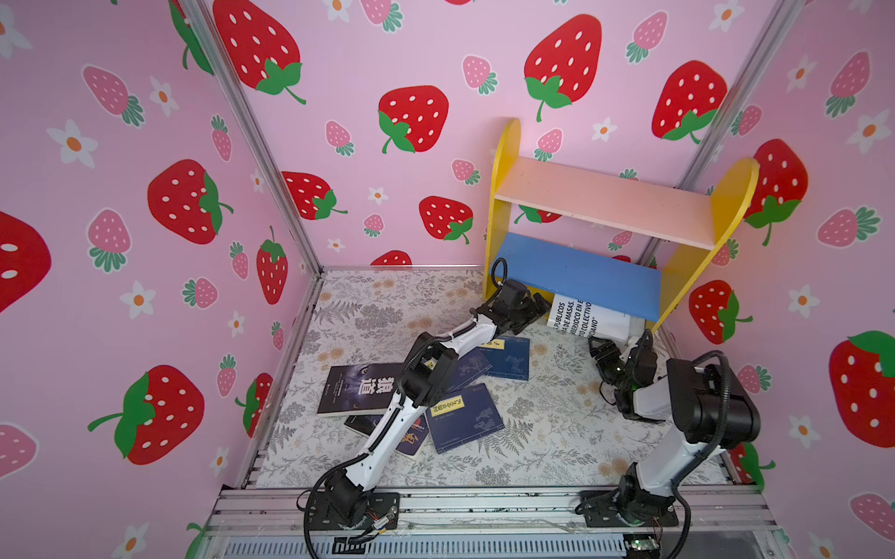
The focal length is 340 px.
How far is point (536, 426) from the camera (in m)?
0.88
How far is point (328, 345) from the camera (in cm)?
103.6
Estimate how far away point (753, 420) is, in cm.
48.5
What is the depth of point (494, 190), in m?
0.83
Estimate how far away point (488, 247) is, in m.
0.97
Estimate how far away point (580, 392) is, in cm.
94.1
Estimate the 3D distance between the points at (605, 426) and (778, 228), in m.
0.59
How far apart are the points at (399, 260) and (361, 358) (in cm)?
41.7
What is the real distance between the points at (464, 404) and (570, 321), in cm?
38.6
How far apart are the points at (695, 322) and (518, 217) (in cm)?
61.4
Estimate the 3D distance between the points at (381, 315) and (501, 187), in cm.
55.3
